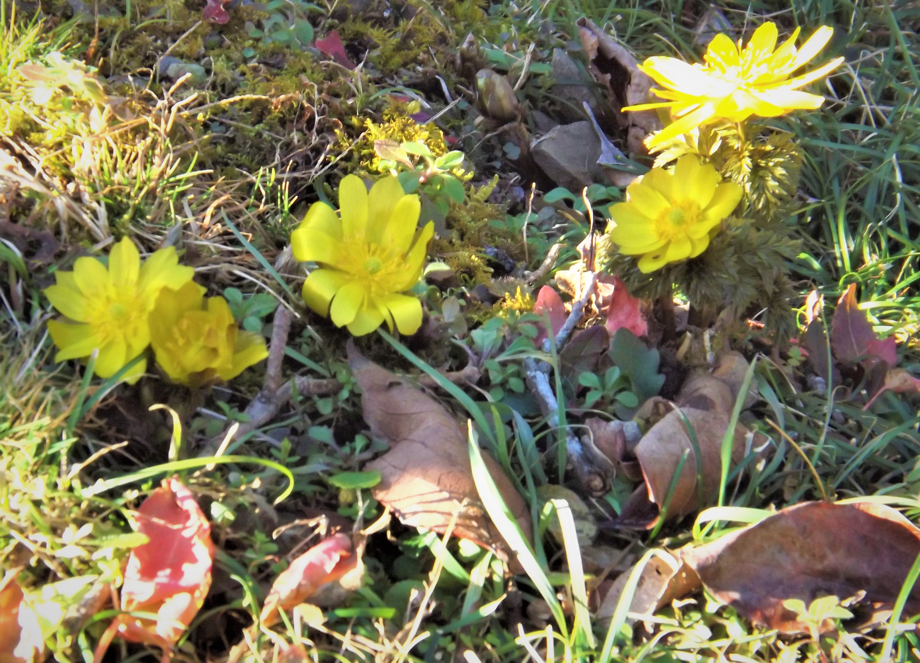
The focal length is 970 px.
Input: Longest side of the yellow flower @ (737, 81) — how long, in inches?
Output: Looks like 2.0 inches.
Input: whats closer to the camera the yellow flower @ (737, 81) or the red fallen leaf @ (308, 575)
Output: I'd say the red fallen leaf.
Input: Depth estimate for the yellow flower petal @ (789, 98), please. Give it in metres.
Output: The camera is 0.212 metres from the yellow flower petal @ (789, 98).
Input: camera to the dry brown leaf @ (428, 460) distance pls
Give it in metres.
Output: About 0.215 metres from the camera.
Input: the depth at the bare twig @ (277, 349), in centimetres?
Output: I'd estimate 23.2 centimetres.
